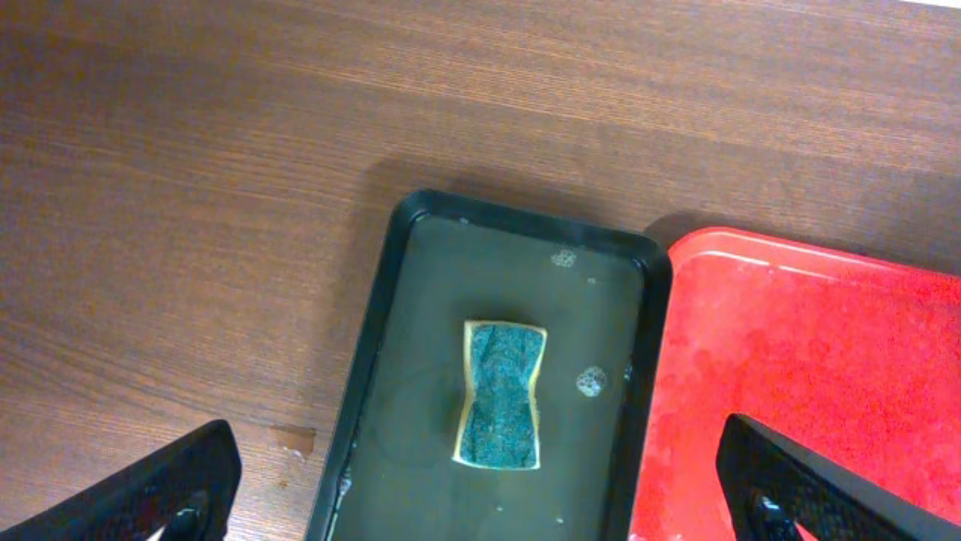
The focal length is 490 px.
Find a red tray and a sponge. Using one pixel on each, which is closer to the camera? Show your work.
Red tray: at (813, 332), depth ≈ 34.6 cm
Sponge: at (499, 445), depth ≈ 30.5 cm
Compare the depths: 30.5 < 34.6
Closer: sponge
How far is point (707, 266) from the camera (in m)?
0.35
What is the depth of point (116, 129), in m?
0.39
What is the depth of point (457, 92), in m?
0.39
